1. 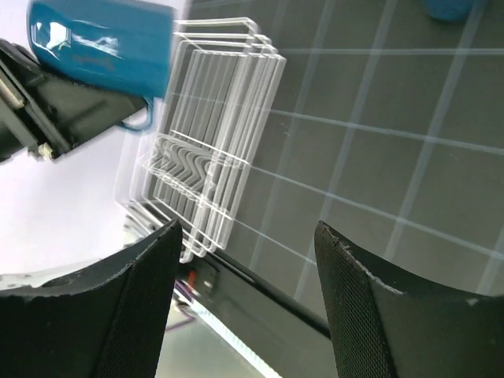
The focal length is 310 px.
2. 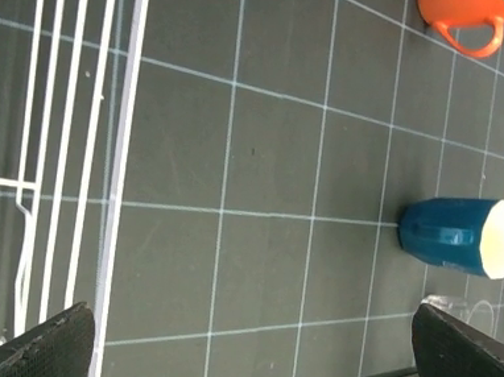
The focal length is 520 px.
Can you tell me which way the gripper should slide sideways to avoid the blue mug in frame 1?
right

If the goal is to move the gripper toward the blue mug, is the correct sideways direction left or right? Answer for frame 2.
right

